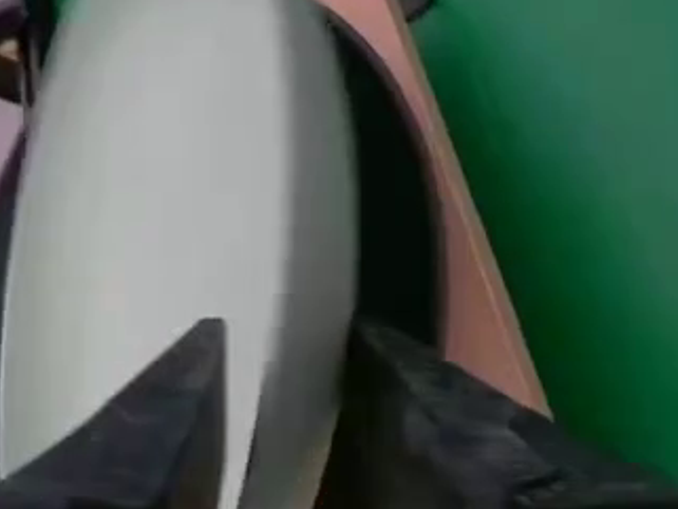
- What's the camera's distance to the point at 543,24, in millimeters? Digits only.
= 213
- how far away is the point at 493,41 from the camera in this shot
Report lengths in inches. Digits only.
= 8.7
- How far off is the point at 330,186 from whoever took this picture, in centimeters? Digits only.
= 11.1
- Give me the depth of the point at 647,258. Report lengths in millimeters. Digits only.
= 191
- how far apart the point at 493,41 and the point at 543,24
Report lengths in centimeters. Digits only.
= 1.5
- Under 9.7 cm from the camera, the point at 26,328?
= no
